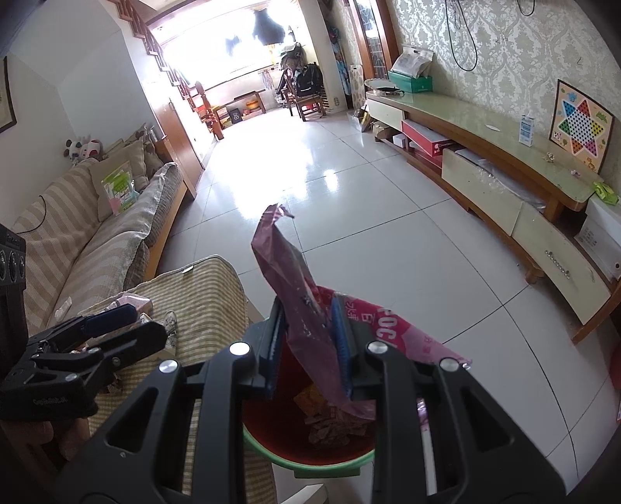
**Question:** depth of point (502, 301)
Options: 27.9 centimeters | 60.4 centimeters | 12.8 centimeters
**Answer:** 60.4 centimeters

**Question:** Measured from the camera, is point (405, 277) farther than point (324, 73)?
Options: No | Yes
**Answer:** No

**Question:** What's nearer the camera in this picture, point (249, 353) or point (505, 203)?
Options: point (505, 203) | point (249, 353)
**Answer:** point (249, 353)

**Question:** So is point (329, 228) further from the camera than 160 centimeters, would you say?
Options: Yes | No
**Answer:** No

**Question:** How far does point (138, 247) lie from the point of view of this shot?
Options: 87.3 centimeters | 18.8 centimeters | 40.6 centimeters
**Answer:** 87.3 centimeters

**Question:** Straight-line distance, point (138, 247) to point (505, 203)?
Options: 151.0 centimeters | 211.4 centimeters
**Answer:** 151.0 centimeters

